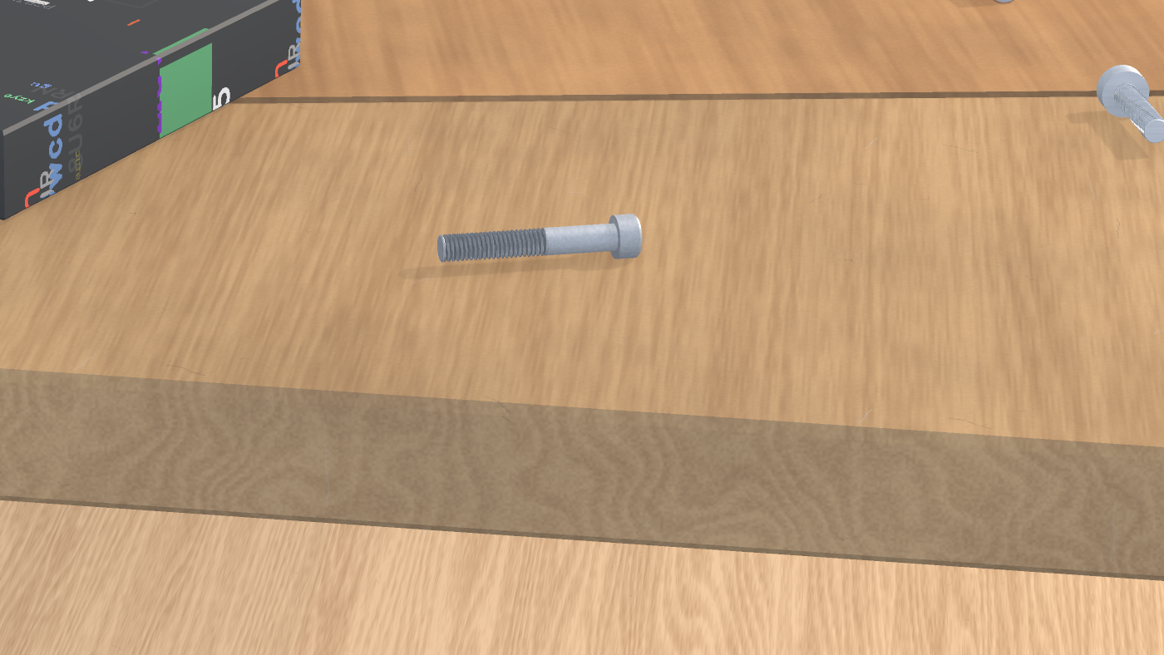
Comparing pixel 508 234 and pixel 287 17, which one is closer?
pixel 508 234

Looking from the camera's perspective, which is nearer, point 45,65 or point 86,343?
point 86,343

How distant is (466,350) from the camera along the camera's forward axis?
0.820 metres

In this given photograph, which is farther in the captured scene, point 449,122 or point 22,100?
point 449,122

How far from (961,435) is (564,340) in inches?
3.37

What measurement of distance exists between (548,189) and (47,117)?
4.37 inches

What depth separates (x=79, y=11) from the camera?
3.065ft

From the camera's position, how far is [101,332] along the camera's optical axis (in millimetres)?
820

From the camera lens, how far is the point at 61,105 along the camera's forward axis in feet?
2.882

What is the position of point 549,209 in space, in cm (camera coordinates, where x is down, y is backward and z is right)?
(-2.6, -89.3, -0.7)

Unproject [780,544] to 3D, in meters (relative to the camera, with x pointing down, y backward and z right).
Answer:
(0.042, -0.803, 0.039)

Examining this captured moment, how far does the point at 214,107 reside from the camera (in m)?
0.934

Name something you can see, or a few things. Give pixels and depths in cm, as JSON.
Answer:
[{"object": "bolt", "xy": [1130, 100], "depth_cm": 95.0}]

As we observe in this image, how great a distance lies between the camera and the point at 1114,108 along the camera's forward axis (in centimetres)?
96.1

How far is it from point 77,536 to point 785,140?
176.8cm

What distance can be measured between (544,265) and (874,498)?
0.103 meters

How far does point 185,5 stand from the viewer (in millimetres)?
941

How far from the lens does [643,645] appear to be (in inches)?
100.41
